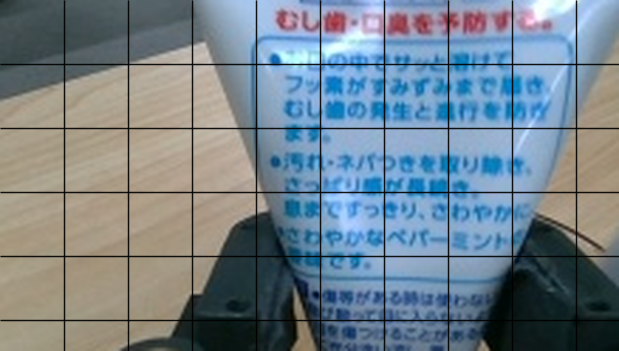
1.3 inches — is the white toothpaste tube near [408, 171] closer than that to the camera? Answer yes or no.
no
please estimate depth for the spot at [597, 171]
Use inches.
11.4 inches
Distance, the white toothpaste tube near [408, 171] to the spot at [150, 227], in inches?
7.8 inches
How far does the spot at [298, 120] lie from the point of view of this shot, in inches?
3.1 inches
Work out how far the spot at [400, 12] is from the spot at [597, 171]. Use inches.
9.9 inches
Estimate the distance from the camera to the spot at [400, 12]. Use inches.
2.9 inches
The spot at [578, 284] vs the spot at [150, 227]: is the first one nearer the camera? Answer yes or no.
yes
